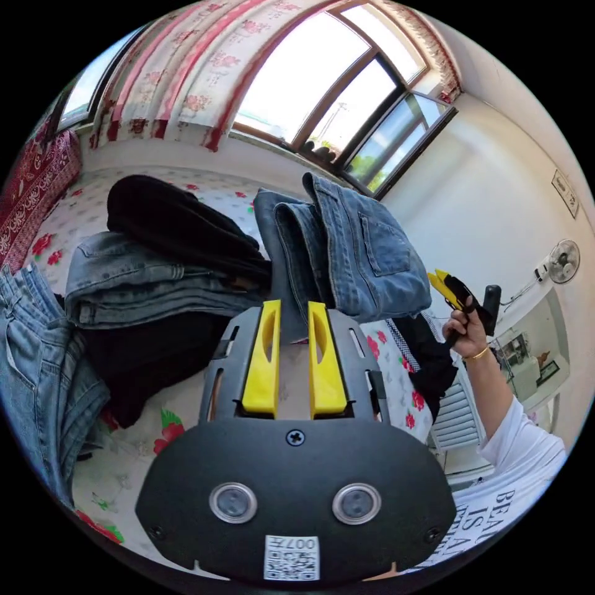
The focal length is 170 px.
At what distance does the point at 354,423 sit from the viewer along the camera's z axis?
5.1 centimetres

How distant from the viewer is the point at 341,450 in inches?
1.69

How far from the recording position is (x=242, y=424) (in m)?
0.050

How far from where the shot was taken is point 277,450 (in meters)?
0.043

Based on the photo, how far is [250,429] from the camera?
48 mm

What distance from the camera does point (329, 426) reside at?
0.050 meters

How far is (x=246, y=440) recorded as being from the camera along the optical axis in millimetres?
45

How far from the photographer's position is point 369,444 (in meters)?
0.044

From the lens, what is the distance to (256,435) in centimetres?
4.7
